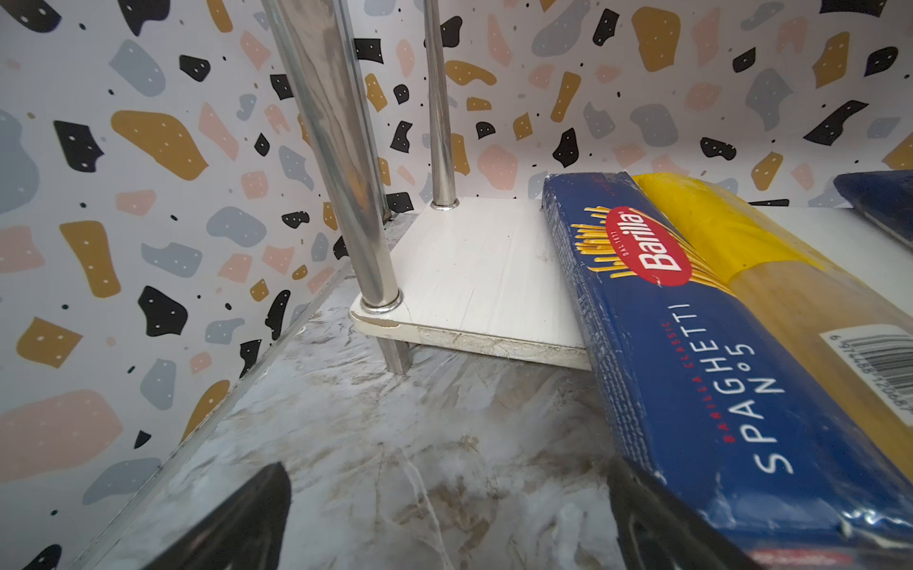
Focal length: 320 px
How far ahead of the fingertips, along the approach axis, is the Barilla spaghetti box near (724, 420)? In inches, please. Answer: 0.5 in.
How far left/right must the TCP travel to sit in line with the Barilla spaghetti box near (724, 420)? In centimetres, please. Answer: 8.9 cm right.
